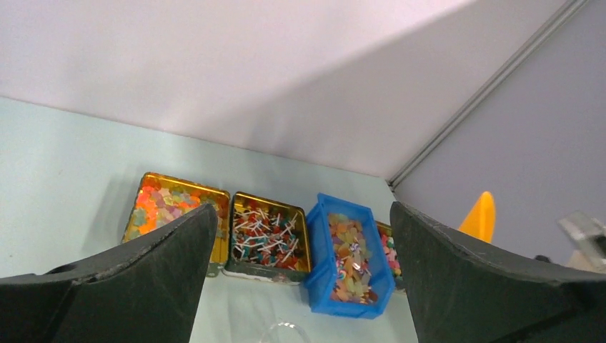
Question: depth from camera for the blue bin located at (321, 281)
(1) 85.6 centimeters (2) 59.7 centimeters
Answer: (2) 59.7 centimeters

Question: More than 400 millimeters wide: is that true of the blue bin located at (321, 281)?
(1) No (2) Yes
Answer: (1) No

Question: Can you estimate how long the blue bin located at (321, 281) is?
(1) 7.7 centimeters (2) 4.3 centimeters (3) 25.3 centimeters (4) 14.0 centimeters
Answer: (3) 25.3 centimeters

